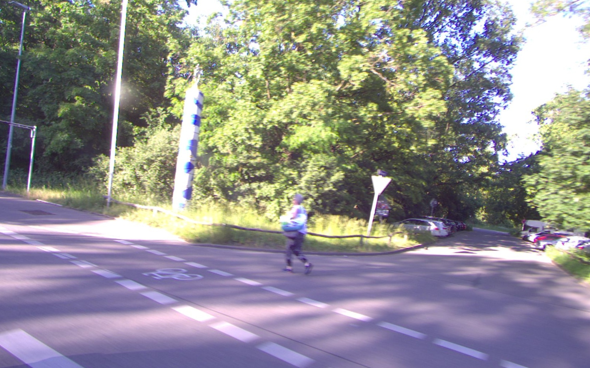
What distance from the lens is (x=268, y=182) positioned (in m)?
15.3

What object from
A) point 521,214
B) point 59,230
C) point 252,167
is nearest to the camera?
point 59,230

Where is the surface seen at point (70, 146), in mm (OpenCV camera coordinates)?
(-12670, -2027, 19487)

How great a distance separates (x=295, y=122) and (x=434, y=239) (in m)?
13.3

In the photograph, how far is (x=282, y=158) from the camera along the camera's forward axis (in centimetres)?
1629

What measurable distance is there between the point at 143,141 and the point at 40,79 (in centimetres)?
705

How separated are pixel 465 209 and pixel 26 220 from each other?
223 feet

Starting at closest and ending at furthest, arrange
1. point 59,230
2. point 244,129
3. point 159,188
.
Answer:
point 59,230, point 244,129, point 159,188

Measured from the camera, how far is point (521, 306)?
7.24 metres

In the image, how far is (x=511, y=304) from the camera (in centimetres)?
732

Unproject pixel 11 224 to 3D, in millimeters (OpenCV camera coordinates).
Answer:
(-7516, 1038, 9037)

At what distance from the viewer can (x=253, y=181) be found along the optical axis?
1534cm

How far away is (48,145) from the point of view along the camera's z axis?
18292 mm

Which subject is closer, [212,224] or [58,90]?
[212,224]

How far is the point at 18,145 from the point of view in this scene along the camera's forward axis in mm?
19859

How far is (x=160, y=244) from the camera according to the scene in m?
9.18

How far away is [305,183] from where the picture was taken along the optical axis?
14669 mm

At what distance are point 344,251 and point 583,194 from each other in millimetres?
10547

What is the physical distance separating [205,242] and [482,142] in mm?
43328

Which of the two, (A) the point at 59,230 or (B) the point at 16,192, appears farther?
(B) the point at 16,192

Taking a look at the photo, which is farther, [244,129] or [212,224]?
[244,129]

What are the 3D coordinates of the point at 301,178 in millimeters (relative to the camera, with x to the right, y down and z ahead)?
(270, -209, 14888)

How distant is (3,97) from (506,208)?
6250 centimetres
